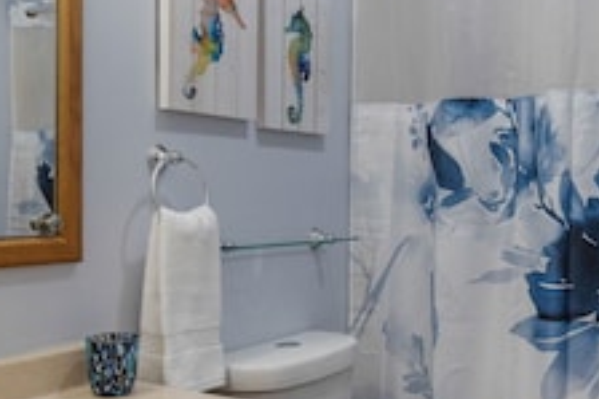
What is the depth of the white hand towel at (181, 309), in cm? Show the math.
Edge pixels: (182, 210), (182, 390)
Real size ≈ 33.4 cm
Size in the image = 390 − 210 = 180 px
Focal length ≈ 780 px
Distance from the camera = focal length × real size ÷ size in the image = 780 × 33.4 ÷ 180 = 144.7 cm
